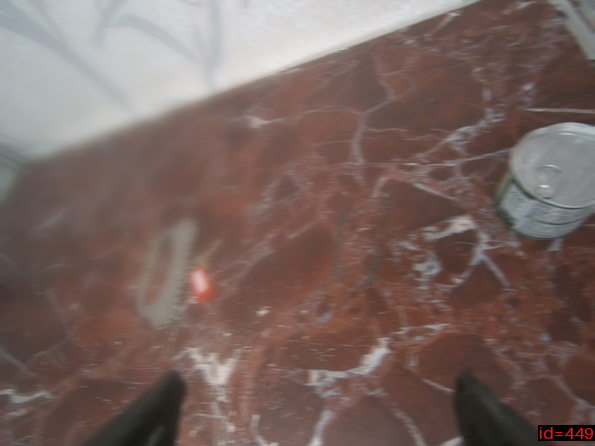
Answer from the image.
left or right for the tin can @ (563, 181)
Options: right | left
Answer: right
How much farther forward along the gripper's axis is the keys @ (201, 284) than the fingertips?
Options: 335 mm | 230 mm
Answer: 230 mm
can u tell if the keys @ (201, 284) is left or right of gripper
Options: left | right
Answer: left
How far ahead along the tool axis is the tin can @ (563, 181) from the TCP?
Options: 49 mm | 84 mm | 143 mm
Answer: 143 mm
